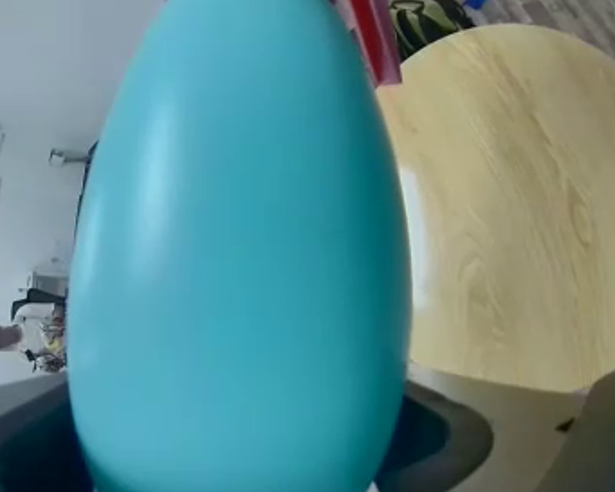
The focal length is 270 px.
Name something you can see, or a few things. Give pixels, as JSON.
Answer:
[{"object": "pink trigger", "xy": [368, 15]}, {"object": "teal spray bottle", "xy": [238, 274]}]

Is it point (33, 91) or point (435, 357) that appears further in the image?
point (33, 91)

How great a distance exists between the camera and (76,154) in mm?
3365

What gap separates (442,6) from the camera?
0.812 metres

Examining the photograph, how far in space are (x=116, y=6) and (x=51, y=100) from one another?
5.877 feet

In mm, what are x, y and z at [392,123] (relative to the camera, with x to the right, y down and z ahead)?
(172, -231, 509)

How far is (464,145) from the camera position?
0.445m

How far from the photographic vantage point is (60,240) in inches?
126.28

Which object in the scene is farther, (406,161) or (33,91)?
(33,91)

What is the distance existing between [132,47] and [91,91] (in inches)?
37.27

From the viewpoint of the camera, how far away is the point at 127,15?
1553mm

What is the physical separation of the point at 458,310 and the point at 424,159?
258 millimetres

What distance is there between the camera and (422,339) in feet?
1.508

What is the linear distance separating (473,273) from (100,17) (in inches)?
120.91

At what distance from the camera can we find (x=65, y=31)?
1.418 m

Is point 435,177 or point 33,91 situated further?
point 33,91

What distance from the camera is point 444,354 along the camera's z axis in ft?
1.440

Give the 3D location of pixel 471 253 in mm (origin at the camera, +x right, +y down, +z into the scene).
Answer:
(264, 14, 434)
